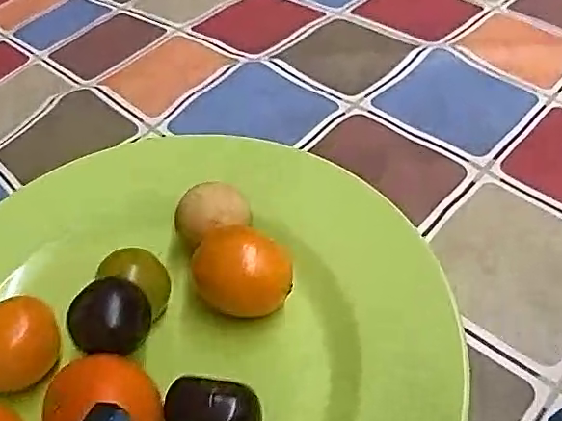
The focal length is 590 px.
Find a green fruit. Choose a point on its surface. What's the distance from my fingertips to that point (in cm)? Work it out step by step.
Where the fingertips would meet: pixel (339, 407), depth ≈ 13.1 cm
Green fruit: pixel (135, 264), depth ≈ 20.1 cm
Ahead = object depth − fingertip depth = 20.1 − 13.1 = 7.0 cm
Right of the fingertips ≈ -7.2 cm
Down from the fingertips ≈ -3.1 cm
Distance = √(ahead² + right² + down²) = √(7.0² + (-7.2)² + (-3.1)²) = 10.5 cm
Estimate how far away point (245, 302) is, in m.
0.196
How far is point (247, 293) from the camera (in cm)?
19.5
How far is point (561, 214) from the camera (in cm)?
24.2
